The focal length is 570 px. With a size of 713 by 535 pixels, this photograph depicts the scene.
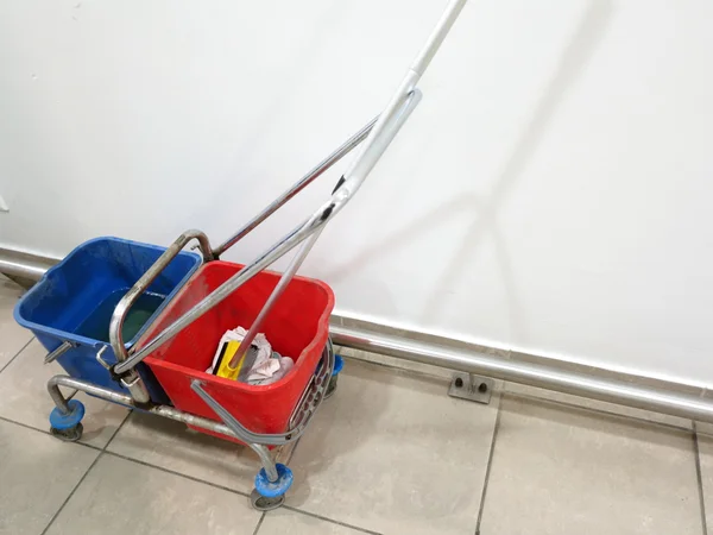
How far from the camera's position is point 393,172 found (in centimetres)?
102

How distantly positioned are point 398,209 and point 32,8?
752mm

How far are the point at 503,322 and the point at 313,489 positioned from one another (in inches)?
19.5

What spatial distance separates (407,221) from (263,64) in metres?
0.38

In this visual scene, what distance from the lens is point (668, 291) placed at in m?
1.02

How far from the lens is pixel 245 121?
1.04 meters

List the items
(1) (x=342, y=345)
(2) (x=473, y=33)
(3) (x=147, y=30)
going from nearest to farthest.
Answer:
1. (2) (x=473, y=33)
2. (3) (x=147, y=30)
3. (1) (x=342, y=345)

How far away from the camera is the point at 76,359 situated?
104cm

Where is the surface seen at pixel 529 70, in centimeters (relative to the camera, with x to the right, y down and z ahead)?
(25, -29, 84)

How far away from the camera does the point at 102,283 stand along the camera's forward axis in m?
1.24

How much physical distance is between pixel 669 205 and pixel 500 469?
563 mm

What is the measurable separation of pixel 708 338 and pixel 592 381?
219mm

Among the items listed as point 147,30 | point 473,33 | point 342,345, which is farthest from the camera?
point 342,345

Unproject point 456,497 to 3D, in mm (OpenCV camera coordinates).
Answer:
(185, 424, 1058)

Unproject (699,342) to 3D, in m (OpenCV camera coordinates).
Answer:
(0.64, 0.14, 1.07)

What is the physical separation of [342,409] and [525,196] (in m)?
0.58

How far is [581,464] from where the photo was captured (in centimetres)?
110

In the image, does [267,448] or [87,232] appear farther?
[87,232]

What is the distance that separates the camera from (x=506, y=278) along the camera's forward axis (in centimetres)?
110

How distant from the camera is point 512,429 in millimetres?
1159

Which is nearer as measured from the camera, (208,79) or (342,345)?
(208,79)

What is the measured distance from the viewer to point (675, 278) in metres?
1.00

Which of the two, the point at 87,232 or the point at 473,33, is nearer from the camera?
the point at 473,33
